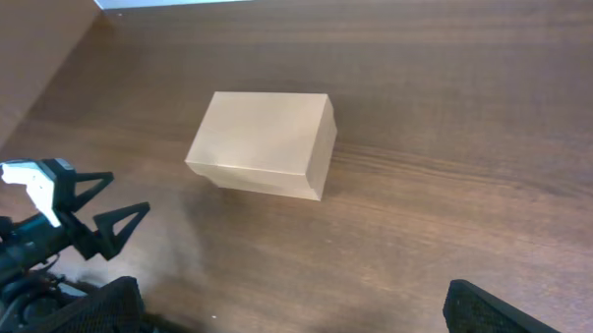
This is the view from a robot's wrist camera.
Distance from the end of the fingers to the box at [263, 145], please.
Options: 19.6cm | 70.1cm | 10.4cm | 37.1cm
37.1cm
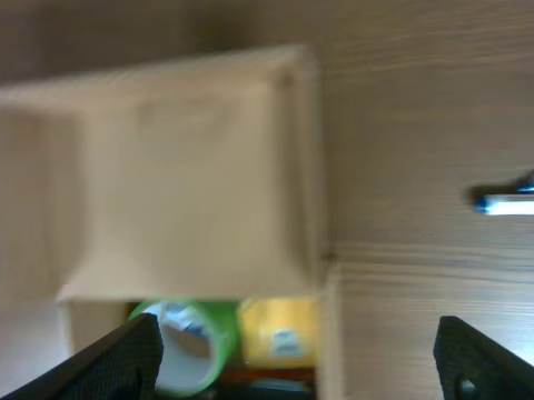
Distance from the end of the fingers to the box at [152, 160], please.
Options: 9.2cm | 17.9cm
17.9cm
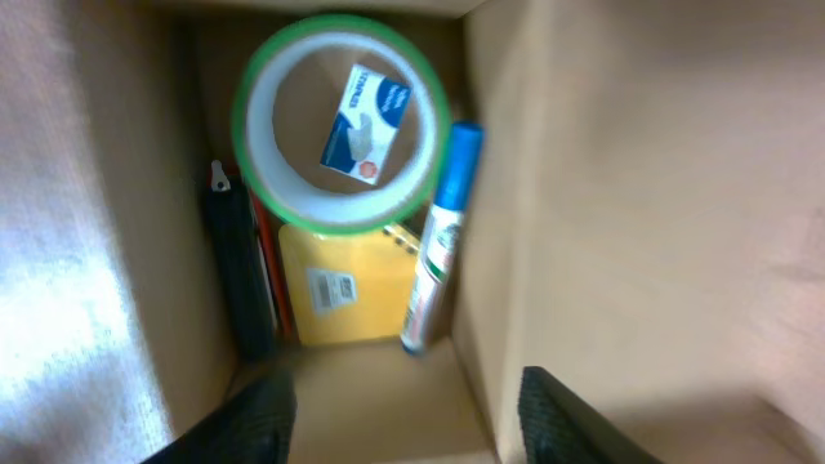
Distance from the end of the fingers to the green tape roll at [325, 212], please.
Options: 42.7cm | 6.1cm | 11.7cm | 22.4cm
11.7cm
